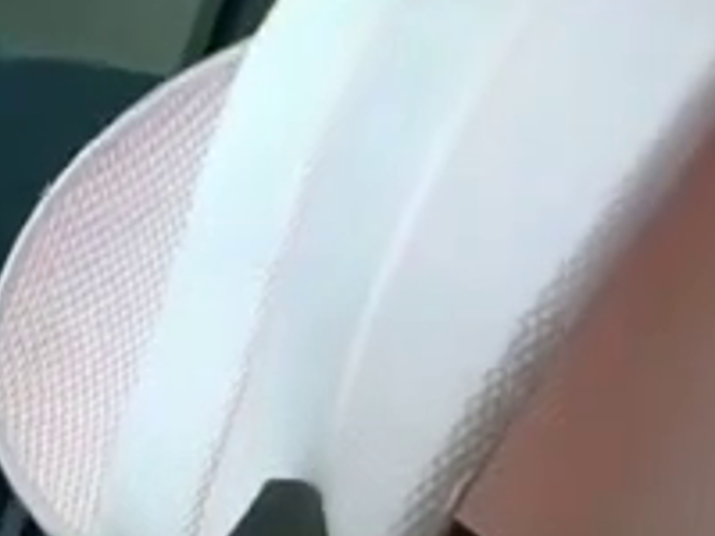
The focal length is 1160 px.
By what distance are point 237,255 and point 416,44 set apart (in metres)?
0.030

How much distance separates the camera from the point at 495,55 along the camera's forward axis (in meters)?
0.109

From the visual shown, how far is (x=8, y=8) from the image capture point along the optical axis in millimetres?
1811

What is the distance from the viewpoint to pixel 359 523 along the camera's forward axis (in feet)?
0.298

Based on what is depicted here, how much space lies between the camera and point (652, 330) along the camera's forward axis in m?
0.149

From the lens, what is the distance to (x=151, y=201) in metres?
0.157

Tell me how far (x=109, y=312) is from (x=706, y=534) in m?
0.080

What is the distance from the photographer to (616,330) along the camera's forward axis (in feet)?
0.492

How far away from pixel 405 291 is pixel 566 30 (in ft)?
0.087

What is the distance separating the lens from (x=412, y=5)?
0.410 feet

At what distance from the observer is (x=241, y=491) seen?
0.113 m

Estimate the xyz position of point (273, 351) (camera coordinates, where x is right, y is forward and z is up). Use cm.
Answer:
(-0.9, 11.7, -0.9)

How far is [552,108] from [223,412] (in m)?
0.047

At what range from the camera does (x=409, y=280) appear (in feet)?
0.329

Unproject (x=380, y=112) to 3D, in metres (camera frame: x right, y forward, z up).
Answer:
(0.002, 0.119, 0.016)

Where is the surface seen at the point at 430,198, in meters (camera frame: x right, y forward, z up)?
(0.006, 0.104, 0.006)

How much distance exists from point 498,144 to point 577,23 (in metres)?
0.013
